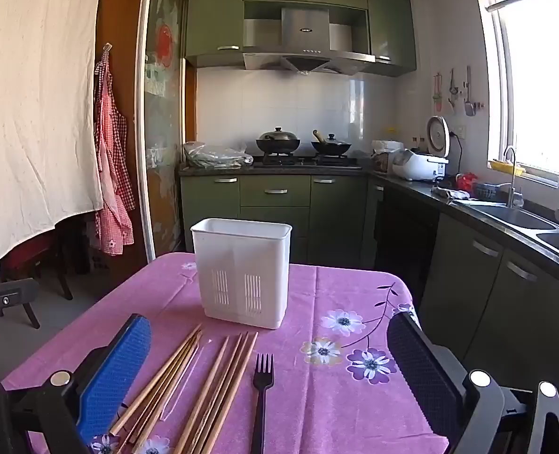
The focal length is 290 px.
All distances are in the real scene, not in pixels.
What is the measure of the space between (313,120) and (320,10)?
95.1 centimetres

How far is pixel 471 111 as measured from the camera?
4.619ft

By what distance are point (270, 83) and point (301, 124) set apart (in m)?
0.438

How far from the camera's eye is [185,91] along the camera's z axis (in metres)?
1.946

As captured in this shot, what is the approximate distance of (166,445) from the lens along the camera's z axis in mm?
225

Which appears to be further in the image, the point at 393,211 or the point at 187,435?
the point at 393,211

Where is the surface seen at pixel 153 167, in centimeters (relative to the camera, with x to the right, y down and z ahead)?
(-67.0, -32.4, 142.8)

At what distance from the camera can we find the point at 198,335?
0.415 m

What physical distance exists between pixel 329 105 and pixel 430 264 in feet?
5.461

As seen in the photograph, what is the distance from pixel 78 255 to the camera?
1.984 metres

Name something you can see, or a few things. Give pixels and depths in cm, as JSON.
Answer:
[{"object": "black fork", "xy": [261, 408], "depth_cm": 28.8}, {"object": "white utensil holder", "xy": [242, 274], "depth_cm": 41.5}, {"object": "wooden chopsticks", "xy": [200, 400], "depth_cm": 29.1}]

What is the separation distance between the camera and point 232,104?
222.4 cm

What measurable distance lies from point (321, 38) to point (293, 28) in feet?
0.718

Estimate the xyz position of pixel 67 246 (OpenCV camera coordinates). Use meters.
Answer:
(-1.810, 0.150, 1.995)

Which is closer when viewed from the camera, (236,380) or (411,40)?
(236,380)

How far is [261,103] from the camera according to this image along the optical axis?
2240 millimetres

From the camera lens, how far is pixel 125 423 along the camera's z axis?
24.1cm

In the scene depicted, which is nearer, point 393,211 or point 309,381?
point 309,381
